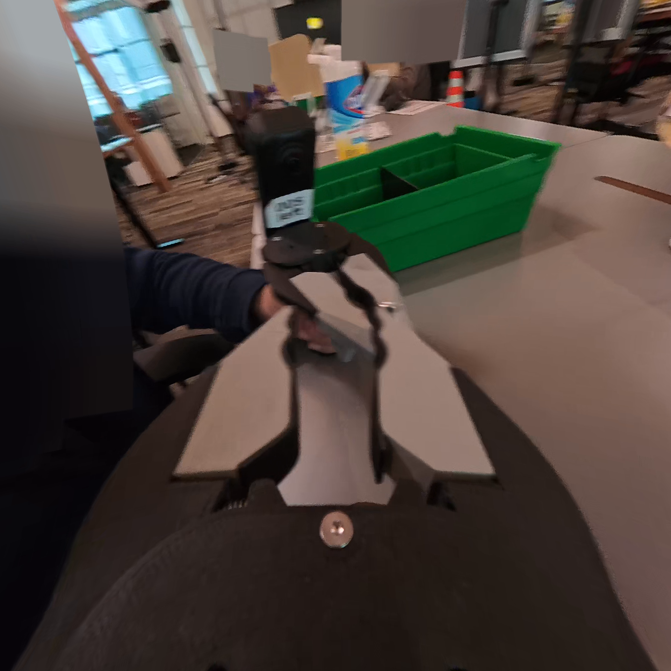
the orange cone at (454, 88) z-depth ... 271cm
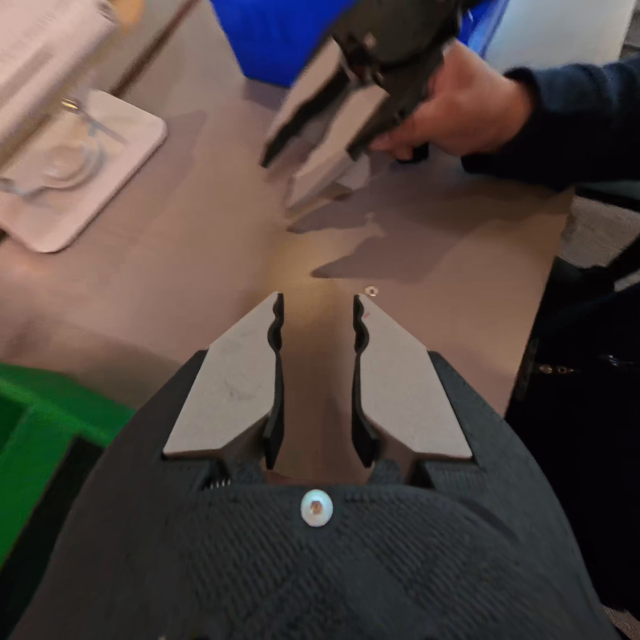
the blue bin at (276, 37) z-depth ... 30cm
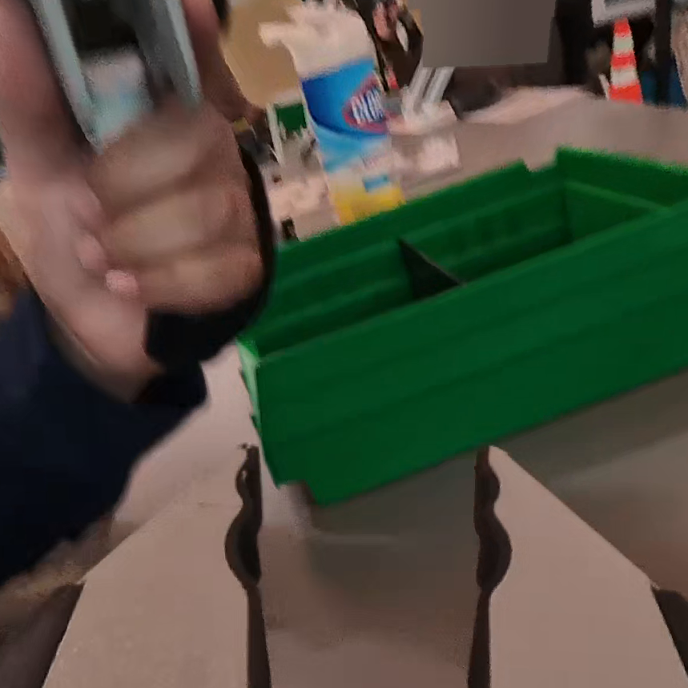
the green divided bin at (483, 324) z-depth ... 36cm
